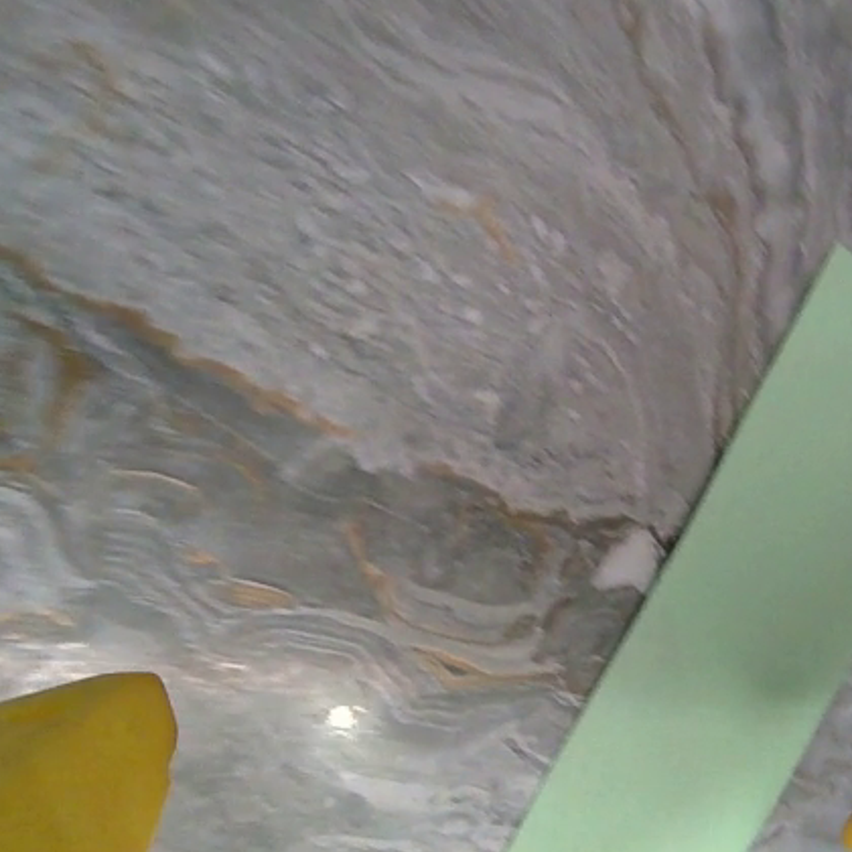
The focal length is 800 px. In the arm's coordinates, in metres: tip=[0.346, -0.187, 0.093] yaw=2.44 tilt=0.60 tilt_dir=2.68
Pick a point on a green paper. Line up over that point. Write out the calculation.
Green paper: at (719, 686)
Where the gripper would land: (337, 493)
Offset right in the picture ≈ 0.111 m
Offset up in the picture ≈ -0.091 m
Picture right, in the arm's axes = (cos(yaw), sin(yaw)) = (cos(2.44), sin(2.44)) = (-0.764, 0.645)
Picture up, in the arm's axes = (-sin(yaw), cos(yaw)) = (-0.645, -0.764)
Move = offset right · picture right + offset up · picture up = 0.111 · (-0.764, 0.645) + (-0.091) · (-0.645, -0.764) = (-0.026, 0.141) m
Target = tip + move = (0.346, -0.187) + (-0.026, 0.141) = (0.320, -0.046) m
Distance to move = √((-0.026)² + 0.141²) = 0.143 m
Lined up before moving (within 0.02 m)? 0.143 ≥ 0.02, so no
